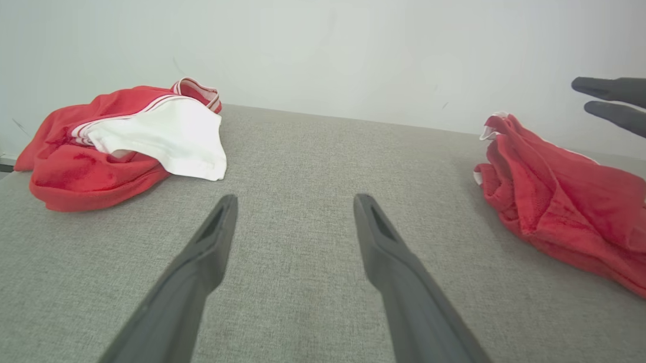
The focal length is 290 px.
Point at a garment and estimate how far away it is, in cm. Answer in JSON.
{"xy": [563, 205], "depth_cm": 21.5}
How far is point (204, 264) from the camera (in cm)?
8.0
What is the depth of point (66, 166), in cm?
22.5
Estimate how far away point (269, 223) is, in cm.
24.6
